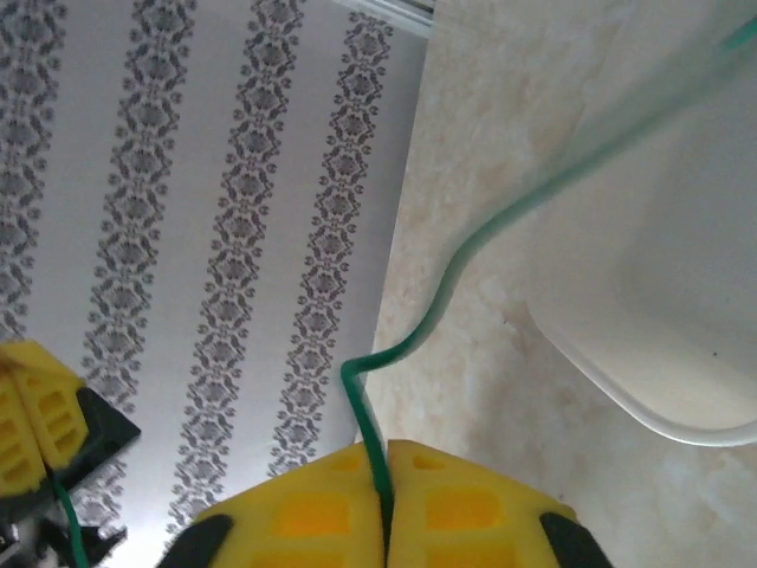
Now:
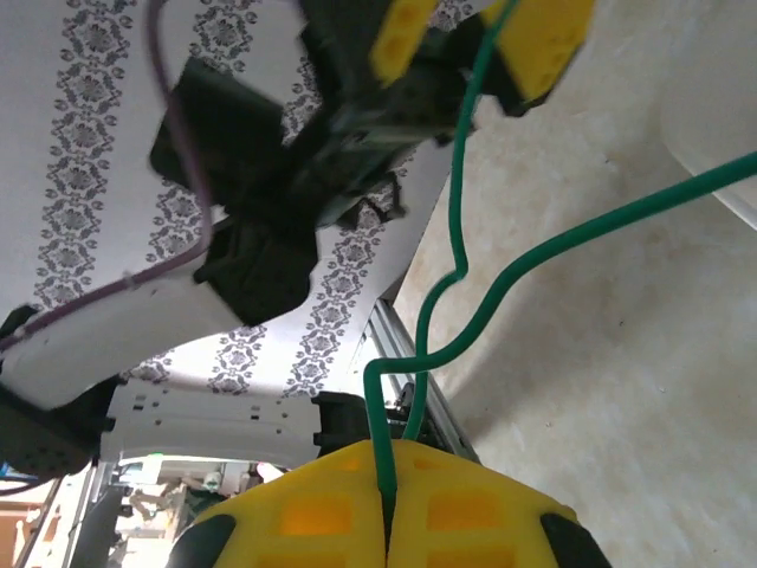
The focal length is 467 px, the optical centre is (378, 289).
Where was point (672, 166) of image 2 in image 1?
[560, 325]
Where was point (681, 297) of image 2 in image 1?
[607, 463]
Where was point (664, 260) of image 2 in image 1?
[580, 423]
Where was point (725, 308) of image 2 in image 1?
[649, 474]
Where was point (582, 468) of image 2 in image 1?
out of view
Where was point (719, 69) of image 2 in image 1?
[570, 234]
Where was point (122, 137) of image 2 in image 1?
hidden
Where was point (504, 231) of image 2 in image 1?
[433, 396]
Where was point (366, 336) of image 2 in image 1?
hidden
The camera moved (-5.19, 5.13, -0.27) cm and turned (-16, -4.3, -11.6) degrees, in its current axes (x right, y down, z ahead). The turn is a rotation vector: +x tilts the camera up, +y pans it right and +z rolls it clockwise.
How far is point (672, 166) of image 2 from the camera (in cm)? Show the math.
Same point in image 1: (560, 325)
Lens distortion: small
Corrected for the turn = (560, 325) rotated by (16, 4.3, 11.6) degrees = (605, 235)
Parallax in y = 235 - 166 = 69 px
Pixels from centre = 235 - 289 = -54 px
Depth = (focal length * move down - pixels from centre * move ahead) / parallax = (467 * 5.13 - (-54) * (-0.27)) / 69 = (2395.71 - 14.58) / 69 = 2381.13 / 69 = 34.5 cm
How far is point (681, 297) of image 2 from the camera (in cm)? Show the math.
Same point in image 1: (607, 463)
Lens distortion: small
Corrected for the turn = (607, 463) rotated by (16, 4.3, 11.6) degrees = (607, 373)
Parallax in y = 373 - 297 = 76 px
Pixels from centre = 373 - 289 = 84 px
Depth = (focal length * move down - pixels from centre * move ahead) / parallax = (467 * 5.13 - 84 * (-0.27)) / 76 = (2395.71 - (-22.68)) / 76 = 2418.39 / 76 = 31.8 cm
